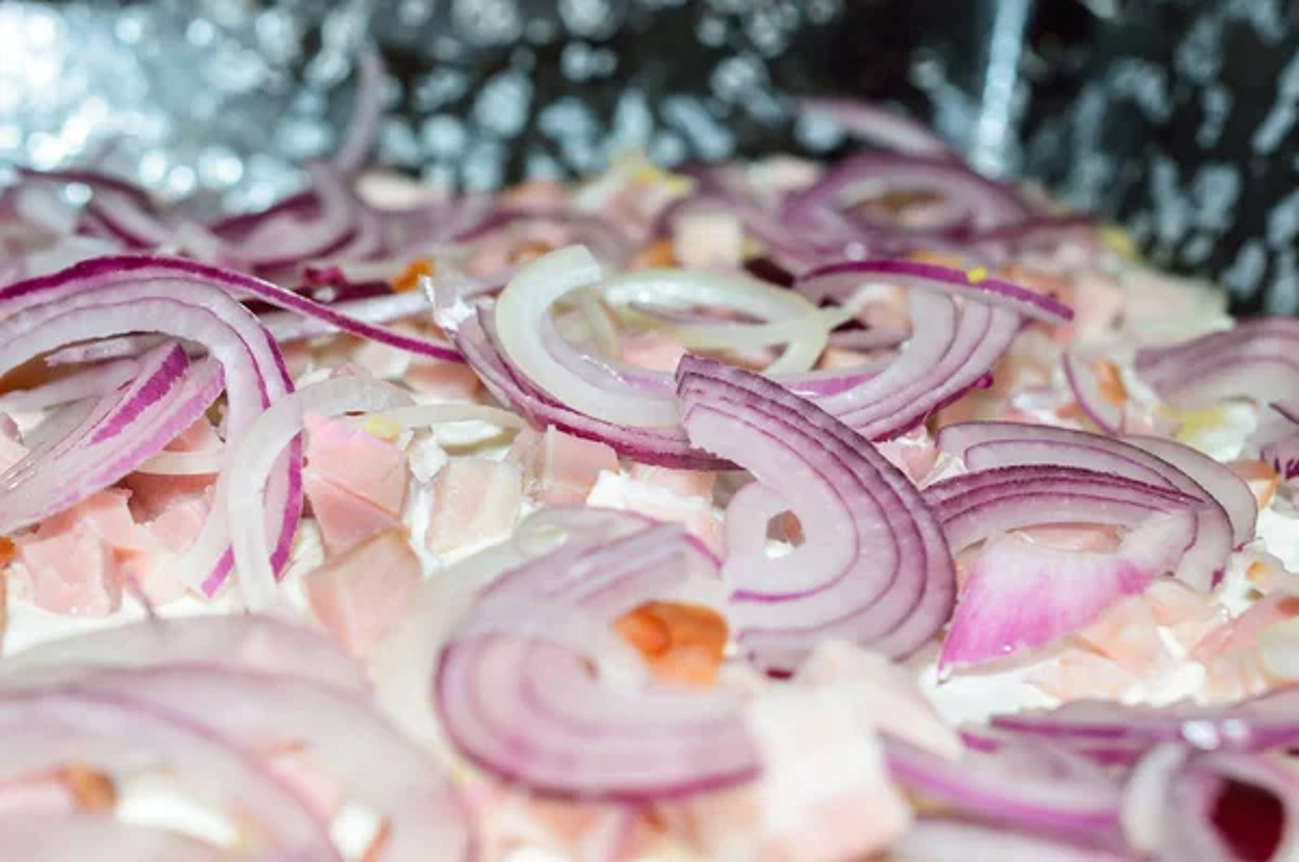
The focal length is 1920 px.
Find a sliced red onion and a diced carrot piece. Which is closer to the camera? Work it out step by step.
Sliced red onion: pixel (579, 700), depth ~ 23.9 cm
Diced carrot piece: pixel (676, 640), depth ~ 26.7 cm
Comparison: 23.9 < 26.7
Answer: sliced red onion
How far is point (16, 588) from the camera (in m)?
0.282
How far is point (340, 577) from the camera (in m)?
0.268
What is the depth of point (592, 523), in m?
0.275
